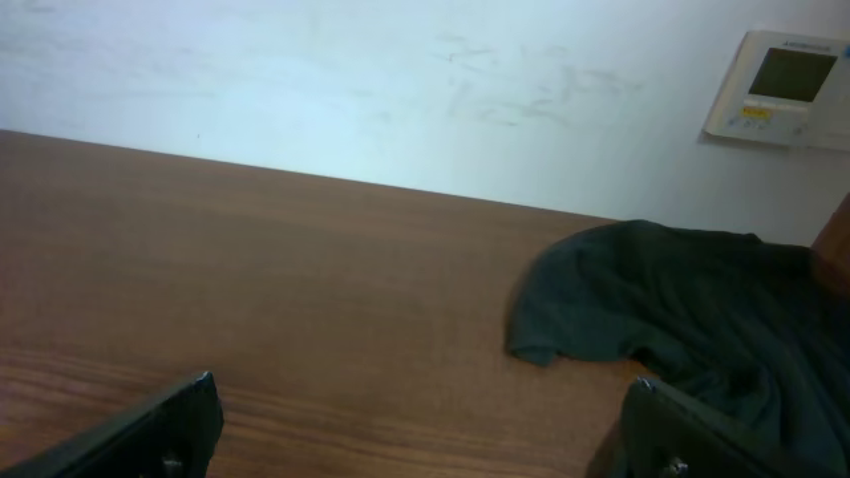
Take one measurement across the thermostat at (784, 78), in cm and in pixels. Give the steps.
Actual size ≈ 12.9 cm
Endpoints: (776, 144), (790, 35)
Size in the image = √((790 − 776)² + (144 − 35)²) = 110 px
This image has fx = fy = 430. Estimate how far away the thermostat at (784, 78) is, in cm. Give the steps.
Distance from the camera = focal length × actual size / size in the image = 430 × 12.9 / 110 = 50.4 cm
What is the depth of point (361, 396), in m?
0.304
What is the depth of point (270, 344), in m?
0.337
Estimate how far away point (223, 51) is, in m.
0.561
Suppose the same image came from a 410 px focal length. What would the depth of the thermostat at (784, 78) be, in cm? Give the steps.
Distance from the camera = focal length × actual size / size in the image = 410 × 12.9 / 110 = 48.1 cm
